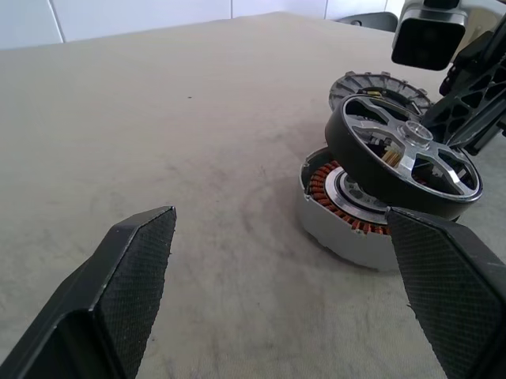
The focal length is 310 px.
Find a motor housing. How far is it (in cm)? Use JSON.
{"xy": [348, 208], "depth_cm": 14.9}
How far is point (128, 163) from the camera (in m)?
0.213
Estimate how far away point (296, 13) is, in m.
0.821
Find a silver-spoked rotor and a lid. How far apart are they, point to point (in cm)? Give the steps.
Silver-spoked rotor: at (403, 158), depth ≈ 12.1 cm
Lid: at (379, 86), depth ≈ 21.2 cm
Difference across the image ≈ 6.7 cm
Depth difference = 21.2 - 12.1 = 9.1 cm
Total distance = √(difference across the image² + depth difference²) = √(6.7² + 9.1²) = 11.3 cm
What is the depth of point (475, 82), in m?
0.145
